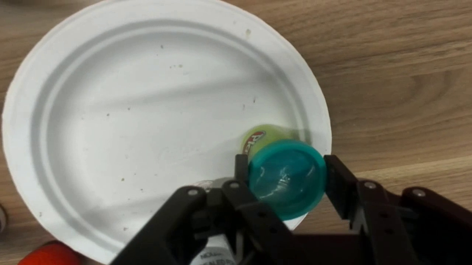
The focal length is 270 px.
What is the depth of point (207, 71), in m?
0.184
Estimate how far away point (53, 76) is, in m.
0.160
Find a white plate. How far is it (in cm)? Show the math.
Position in the image: (148, 81)
Endpoints: (13, 176), (287, 41)
Apparent size = sqrt((287 - 13)**2 + (176 - 41)**2) = 305 px
Physical size ~ 19.9 cm
Distance from the camera = focal length * physical size / apparent size = 270 * 19.9 / 305 = 17.6 cm
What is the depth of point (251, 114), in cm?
19.9
